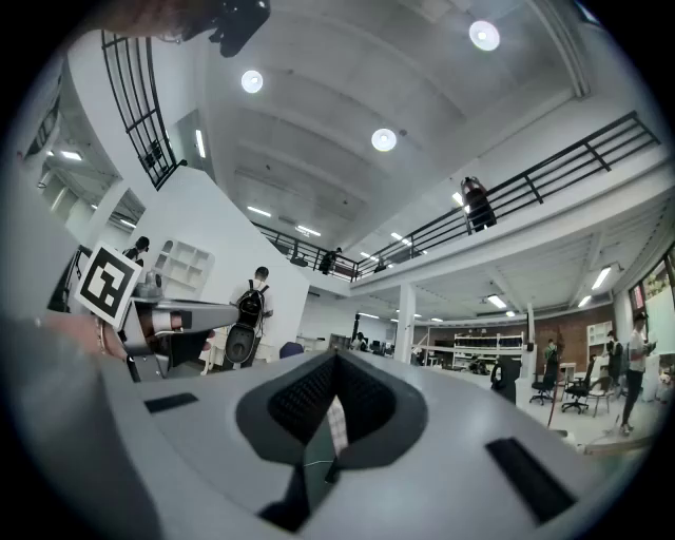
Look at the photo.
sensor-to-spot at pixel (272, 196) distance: 6.7 m
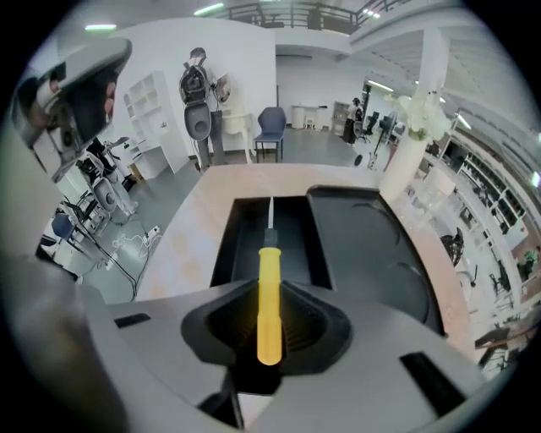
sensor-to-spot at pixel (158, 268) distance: 0.2 m
